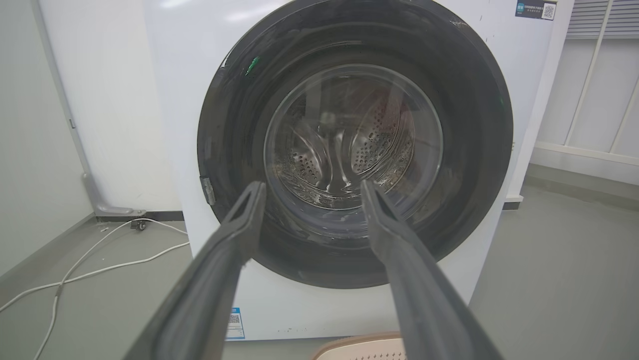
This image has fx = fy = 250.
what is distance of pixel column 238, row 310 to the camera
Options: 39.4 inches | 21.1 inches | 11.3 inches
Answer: 21.1 inches
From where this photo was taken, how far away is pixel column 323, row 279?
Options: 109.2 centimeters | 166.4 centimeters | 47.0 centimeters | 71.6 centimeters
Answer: 47.0 centimeters
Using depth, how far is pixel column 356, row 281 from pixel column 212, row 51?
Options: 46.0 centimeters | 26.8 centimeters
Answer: 46.0 centimeters
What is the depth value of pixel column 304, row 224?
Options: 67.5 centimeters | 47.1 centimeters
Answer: 47.1 centimeters
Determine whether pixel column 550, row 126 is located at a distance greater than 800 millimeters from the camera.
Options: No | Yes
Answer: Yes
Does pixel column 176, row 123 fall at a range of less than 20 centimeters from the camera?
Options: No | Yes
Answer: No
